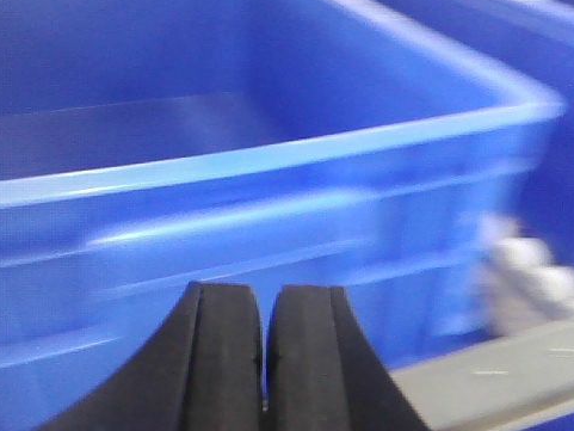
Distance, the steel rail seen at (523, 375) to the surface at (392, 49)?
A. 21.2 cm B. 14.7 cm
A

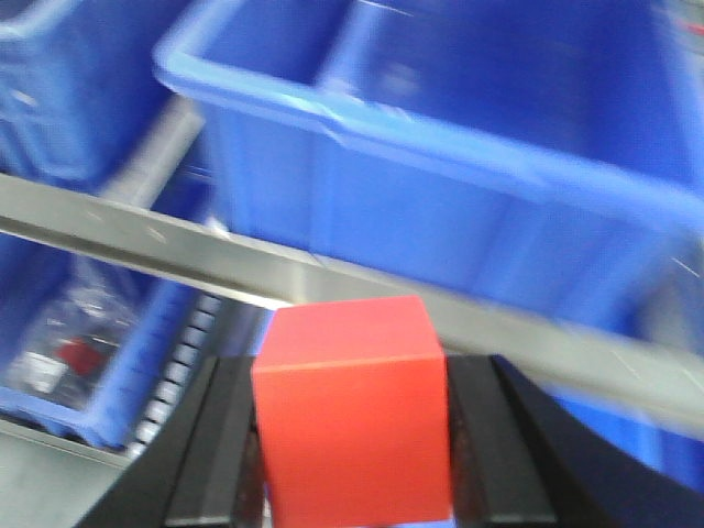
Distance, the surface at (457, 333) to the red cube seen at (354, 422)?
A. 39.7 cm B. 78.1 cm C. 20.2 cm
A

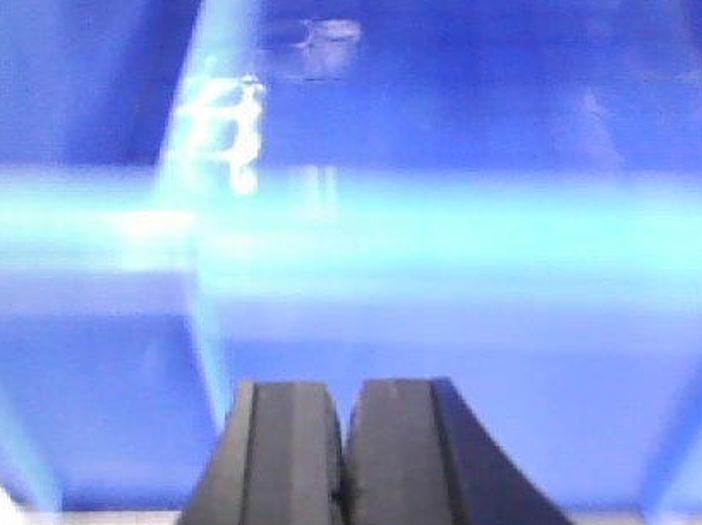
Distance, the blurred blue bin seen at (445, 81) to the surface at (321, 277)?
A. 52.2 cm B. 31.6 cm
B

